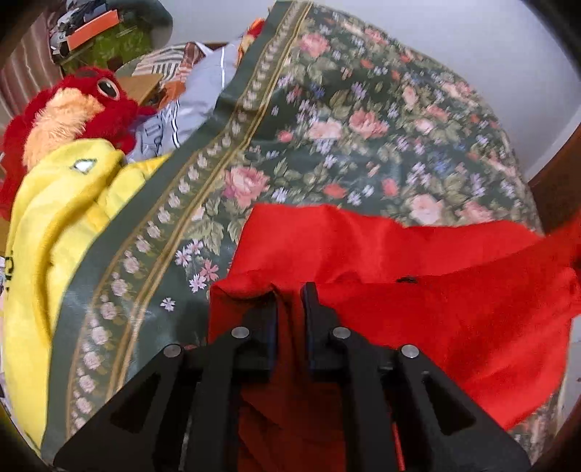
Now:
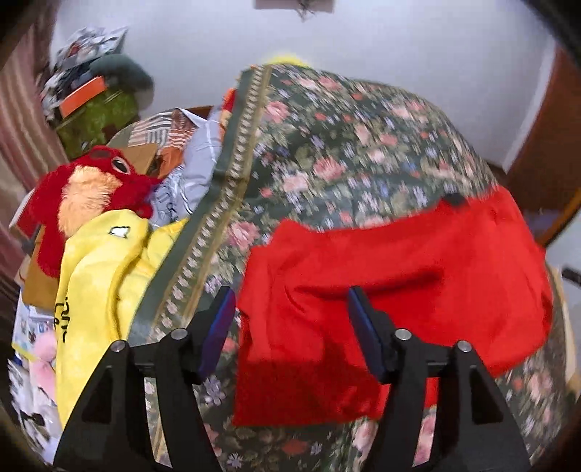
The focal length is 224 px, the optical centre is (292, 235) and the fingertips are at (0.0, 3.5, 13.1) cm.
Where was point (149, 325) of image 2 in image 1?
[82, 311]
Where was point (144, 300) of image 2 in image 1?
[81, 268]
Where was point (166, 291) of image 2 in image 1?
[115, 257]
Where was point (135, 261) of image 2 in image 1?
[86, 206]
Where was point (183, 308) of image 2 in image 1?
[137, 289]
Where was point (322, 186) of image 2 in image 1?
[362, 140]
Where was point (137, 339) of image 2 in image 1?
[66, 331]
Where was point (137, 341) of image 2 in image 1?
[67, 334]
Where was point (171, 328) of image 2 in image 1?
[114, 319]
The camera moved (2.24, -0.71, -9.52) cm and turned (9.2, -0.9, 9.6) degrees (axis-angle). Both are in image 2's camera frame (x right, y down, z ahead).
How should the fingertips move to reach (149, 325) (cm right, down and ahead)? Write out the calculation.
In image 1: (82, 311)
Lens distortion: too large to triangulate
Depth ≈ 17.2 cm
Right of the camera ≈ -13.9 cm
Down from the camera ≈ 8.8 cm
Offset = (right, down, depth) - fingertips = (-13.9, 8.8, 17.2) - (0.0, 3.5, 13.1) = (-13.9, 5.3, 4.1) cm
Between the fingers? no
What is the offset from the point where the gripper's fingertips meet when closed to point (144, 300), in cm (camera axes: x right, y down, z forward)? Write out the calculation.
In image 1: (81, 268)
Lens distortion: too large to triangulate
Depth ≈ 18.6 cm
Right of the camera ≈ -15.1 cm
Down from the camera ≈ 6.6 cm
Offset = (right, down, depth) - fingertips = (-15.1, 6.6, 18.6) - (0.0, 3.5, 13.1) = (-15.1, 3.1, 5.5) cm
Between the fingers? no
